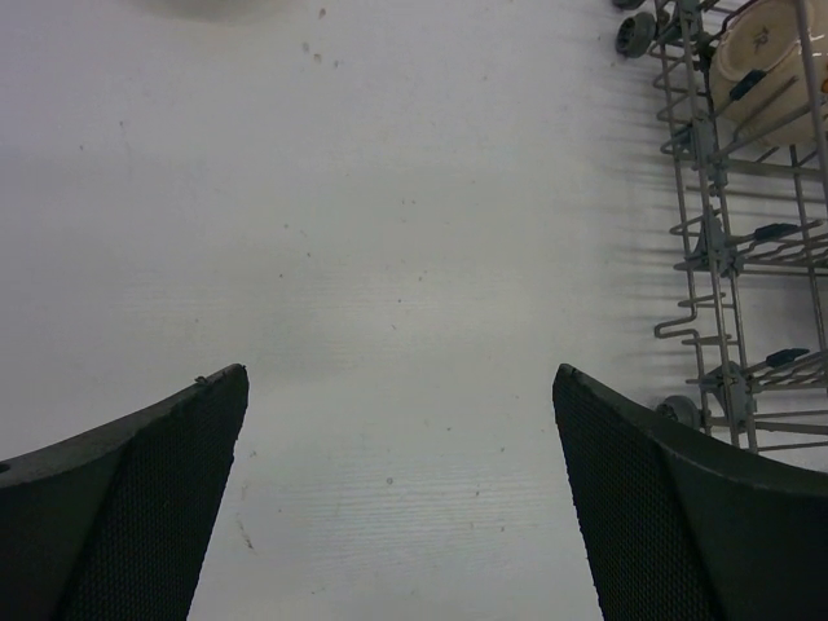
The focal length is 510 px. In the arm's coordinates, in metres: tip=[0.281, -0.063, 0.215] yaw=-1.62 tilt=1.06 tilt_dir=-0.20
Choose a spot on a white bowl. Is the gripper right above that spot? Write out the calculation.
White bowl: pixel (760, 39)
Where the gripper would land: (328, 407)
Offset right in the picture: about 0.282 m
Offset up in the picture: about 0.255 m
Picture right, in the arm's axes = (cos(yaw), sin(yaw)) = (cos(-1.62), sin(-1.62)) = (-0.049, -0.999)
Picture up, in the arm's axes = (-sin(yaw), cos(yaw)) = (0.999, -0.049)
Move = offset right * picture right + offset up * picture up = 0.282 * (-0.049, -0.999) + 0.255 * (0.999, -0.049) = (0.241, -0.294) m
New position = tip + move = (0.281, -0.063) + (0.241, -0.294) = (0.522, -0.357) m
Length of the move = sqrt(0.241^2 + (-0.294)^2) = 0.380 m
Lined up (within 0.02 m)? 0.380 >= 0.02, so no
